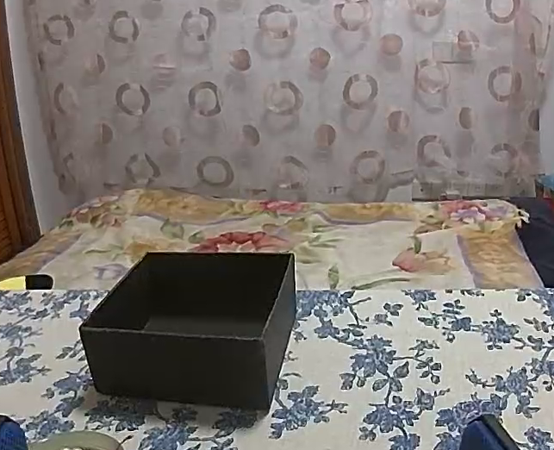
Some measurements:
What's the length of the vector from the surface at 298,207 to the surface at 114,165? about 1.15 m
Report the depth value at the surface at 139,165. about 2.33 m
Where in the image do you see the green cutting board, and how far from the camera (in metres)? I can't see the green cutting board here.
